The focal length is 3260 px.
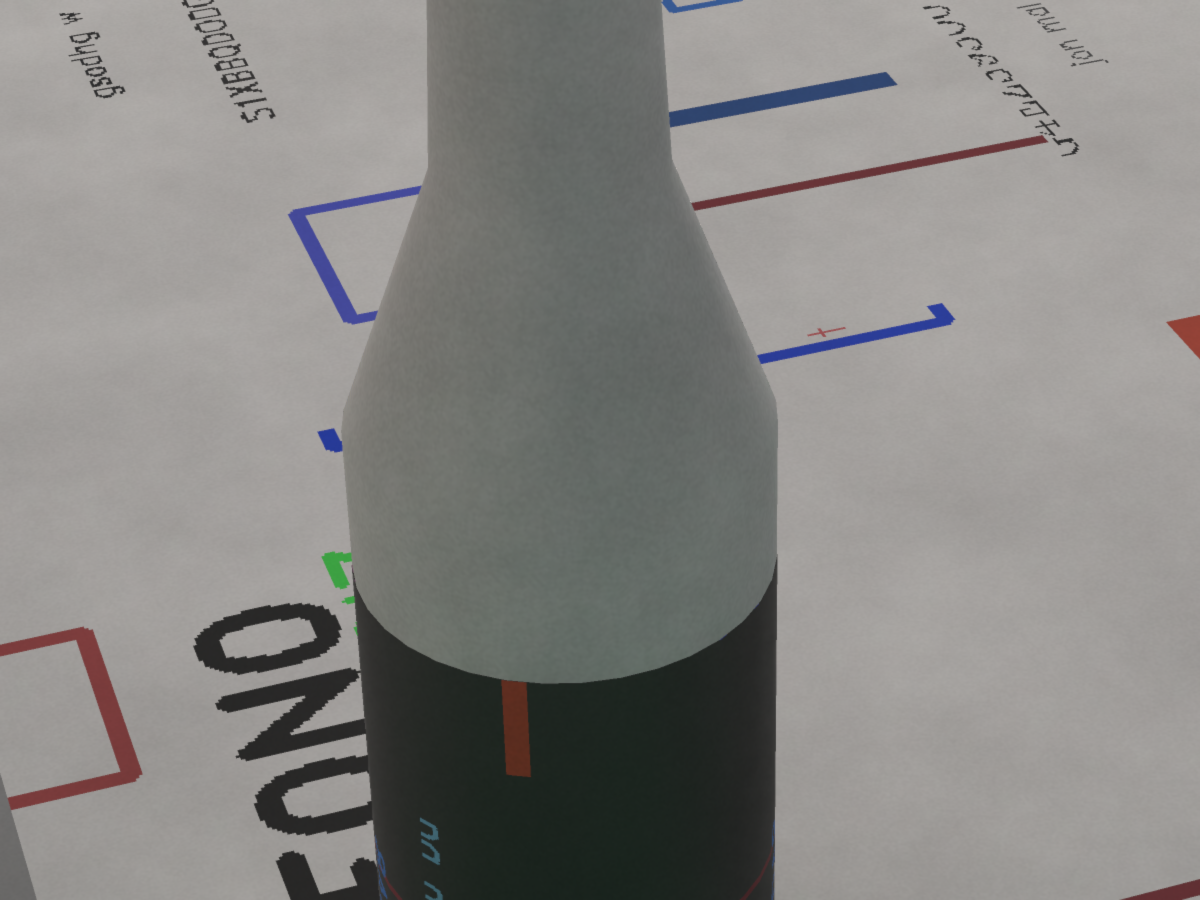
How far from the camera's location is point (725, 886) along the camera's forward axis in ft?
1.540

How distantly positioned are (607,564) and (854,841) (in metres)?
0.170

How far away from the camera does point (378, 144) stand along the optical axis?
79.3 centimetres

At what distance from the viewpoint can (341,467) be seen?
2.232 ft

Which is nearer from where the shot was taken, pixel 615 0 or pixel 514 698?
pixel 615 0

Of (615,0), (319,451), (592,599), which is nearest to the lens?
(615,0)

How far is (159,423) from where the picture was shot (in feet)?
2.282

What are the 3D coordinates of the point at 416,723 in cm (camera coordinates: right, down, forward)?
(-2.5, 3.8, 45.0)

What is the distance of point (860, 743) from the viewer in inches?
23.73

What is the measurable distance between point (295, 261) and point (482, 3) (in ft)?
1.168

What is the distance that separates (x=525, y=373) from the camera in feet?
1.369

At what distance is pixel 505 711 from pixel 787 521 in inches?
8.96

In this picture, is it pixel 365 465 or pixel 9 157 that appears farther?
pixel 9 157

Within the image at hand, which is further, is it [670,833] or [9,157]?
[9,157]

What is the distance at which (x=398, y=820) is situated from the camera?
0.467 meters

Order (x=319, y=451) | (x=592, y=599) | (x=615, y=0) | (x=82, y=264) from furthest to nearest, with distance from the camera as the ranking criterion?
(x=82, y=264) > (x=319, y=451) > (x=592, y=599) > (x=615, y=0)

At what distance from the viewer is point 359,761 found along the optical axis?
23.70 inches

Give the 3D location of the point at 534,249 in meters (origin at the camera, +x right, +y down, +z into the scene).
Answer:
(-0.008, -0.025, 0.413)

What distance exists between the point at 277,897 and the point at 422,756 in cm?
12.8

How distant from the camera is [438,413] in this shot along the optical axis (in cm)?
42.4

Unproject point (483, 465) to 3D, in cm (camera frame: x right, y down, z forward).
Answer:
(-1.5, 0.2, 42.2)

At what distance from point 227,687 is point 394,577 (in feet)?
0.622

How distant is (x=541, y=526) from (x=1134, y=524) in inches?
10.30
